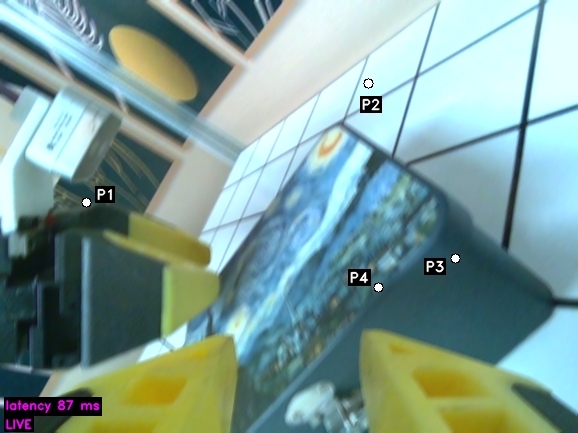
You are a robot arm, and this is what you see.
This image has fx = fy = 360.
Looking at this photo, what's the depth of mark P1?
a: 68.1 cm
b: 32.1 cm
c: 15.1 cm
a
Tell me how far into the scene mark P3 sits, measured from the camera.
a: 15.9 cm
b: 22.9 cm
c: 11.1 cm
c
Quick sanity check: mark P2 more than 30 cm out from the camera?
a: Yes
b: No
a
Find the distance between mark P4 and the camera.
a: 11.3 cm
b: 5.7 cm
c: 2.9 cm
a
